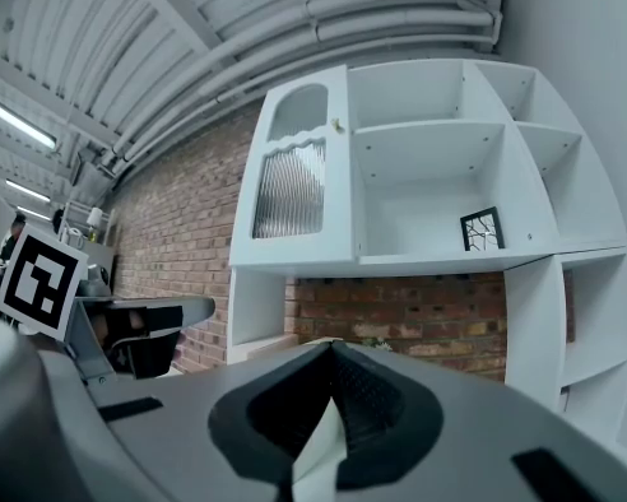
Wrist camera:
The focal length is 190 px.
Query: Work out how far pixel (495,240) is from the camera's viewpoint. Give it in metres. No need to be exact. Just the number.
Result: 0.38
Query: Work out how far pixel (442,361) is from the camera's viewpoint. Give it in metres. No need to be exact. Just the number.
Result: 0.46
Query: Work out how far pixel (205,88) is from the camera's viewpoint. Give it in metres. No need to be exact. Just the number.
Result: 1.02
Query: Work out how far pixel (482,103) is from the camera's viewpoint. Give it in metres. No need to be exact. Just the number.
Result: 0.34
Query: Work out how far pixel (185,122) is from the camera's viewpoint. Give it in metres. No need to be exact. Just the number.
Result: 1.28
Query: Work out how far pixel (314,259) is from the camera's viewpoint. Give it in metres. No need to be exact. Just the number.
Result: 0.35
